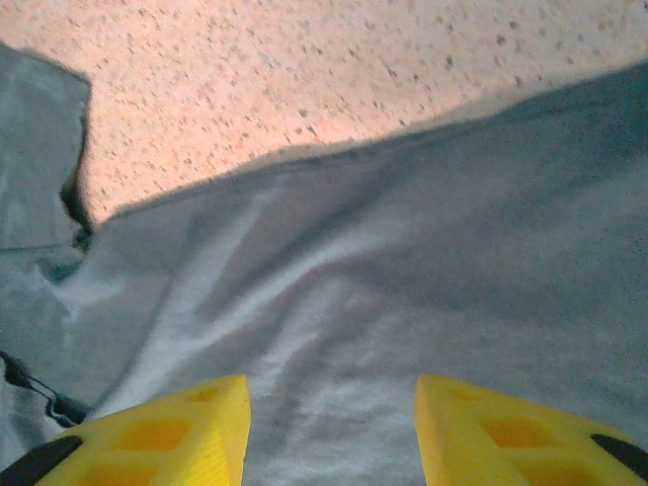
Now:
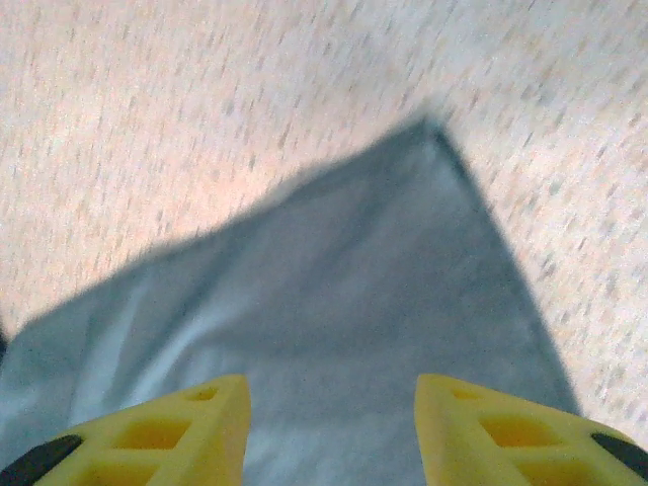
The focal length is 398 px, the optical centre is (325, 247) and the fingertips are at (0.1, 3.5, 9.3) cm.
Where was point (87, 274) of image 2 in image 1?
[198, 168]
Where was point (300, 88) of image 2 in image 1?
out of view
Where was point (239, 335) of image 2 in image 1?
[382, 269]
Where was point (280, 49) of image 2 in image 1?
out of view
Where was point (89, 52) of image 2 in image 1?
out of view
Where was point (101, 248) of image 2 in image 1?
[221, 139]
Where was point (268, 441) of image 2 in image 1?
[390, 393]
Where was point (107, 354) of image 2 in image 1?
[211, 261]
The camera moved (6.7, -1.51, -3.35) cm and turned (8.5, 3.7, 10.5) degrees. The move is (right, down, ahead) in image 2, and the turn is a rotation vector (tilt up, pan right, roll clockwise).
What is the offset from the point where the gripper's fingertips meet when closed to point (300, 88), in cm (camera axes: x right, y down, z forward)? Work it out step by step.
Match in image 1: out of view, so can't triangulate
Depth ~ 19.4 cm
Right of the camera = (x - centre x) * depth / focal length = (300 - 325) * 19.4 / 398 = -1.2 cm
Down from the camera = (y - centre y) * depth / focal length = (88 - 247) * 19.4 / 398 = -7.8 cm
Offset = (right, down, depth) - fingertips = (-1.2, -7.8, 19.4) - (0.1, 3.5, 9.3) = (-1.3, -11.3, 10.1) cm
Would the fingertips close on that exact spot? no
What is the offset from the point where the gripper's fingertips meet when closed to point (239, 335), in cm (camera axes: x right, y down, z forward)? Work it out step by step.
Match in image 1: (382, 269)
Lens distortion: small
Without the rotation = (382, 269) rotated by (-8.5, -3.7, -10.5) degrees = (365, 320)
Shift in x = 365 - 239 = 126 px
Pixels from centre = 365 - 325 = 40 px
Depth = (focal length * move right - pixels from centre * move ahead) / shift = (398 * 6.7 - 40 * (-3.35)) / 126 = (2666.6 - (-134)) / 126 = 2800.6 / 126 = 22.2 cm
Right of the camera = (x - centre x) * depth / focal length = (239 - 325) * 22.2 / 398 = -4.8 cm
Down from the camera = (y - centre y) * depth / focal length = (335 - 247) * 22.2 / 398 = 4.9 cm
Offset = (right, down, depth) - fingertips = (-4.8, 4.9, 22.2) - (0.1, 3.5, 9.3) = (-4.9, 1.4, 12.9) cm
Would the fingertips close on that exact spot? no
